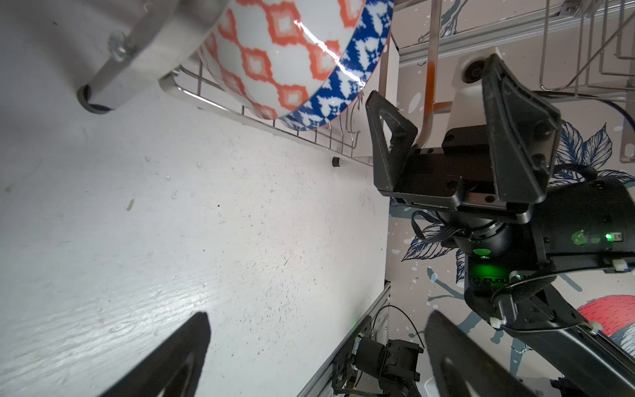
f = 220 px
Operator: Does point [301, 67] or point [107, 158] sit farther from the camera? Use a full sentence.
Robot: Of point [301, 67] and point [107, 158], the more remote from the camera is point [107, 158].
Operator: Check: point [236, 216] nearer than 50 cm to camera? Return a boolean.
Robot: true
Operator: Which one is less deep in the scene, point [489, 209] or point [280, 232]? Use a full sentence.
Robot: For point [489, 209] versus point [280, 232], closer to the camera is point [489, 209].
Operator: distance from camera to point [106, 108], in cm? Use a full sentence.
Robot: From the viewpoint of this photo, point [106, 108] is 13.5 cm away.
